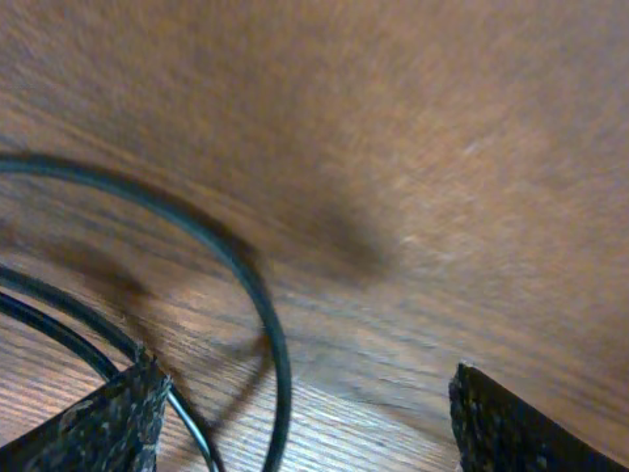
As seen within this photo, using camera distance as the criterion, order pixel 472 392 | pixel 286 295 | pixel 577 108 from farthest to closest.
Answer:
pixel 577 108 > pixel 286 295 > pixel 472 392

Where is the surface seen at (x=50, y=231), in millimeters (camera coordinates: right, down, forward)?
(-61, -1, 97)

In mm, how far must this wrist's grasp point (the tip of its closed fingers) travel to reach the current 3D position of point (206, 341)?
31

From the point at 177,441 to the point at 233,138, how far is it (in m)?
0.079

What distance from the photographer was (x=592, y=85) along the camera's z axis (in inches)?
5.28

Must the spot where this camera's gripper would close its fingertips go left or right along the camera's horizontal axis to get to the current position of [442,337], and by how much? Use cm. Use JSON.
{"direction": "right", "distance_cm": 3.9}

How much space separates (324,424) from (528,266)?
0.079m

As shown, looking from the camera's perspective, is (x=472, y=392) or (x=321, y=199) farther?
(x=321, y=199)

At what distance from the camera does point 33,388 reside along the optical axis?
9.9cm

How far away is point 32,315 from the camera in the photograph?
3.82 inches

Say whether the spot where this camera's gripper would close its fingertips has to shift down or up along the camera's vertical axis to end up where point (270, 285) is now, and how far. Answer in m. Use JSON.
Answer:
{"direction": "up", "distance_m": 0.021}

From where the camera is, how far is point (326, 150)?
113 millimetres

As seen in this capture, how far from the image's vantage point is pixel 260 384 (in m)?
0.113

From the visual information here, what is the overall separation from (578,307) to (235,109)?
0.125 metres

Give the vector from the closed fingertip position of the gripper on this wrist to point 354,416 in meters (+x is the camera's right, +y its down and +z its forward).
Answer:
(0.012, 0.018, 0.026)

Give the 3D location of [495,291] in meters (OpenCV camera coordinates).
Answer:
(0.056, 0.017, 0.130)

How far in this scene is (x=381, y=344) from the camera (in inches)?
4.79

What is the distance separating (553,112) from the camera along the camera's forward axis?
131 millimetres

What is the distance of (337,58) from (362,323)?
72 mm

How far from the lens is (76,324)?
10.0 centimetres

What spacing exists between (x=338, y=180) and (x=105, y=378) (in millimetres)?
76

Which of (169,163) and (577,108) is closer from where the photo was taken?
(169,163)

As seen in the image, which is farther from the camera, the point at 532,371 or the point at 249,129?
the point at 532,371

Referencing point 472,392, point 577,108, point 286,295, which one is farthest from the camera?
point 577,108

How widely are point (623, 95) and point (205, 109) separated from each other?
0.133 metres

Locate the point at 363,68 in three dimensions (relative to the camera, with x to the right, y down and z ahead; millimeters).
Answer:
(13, -45, 114)

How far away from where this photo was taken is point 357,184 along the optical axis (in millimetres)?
116
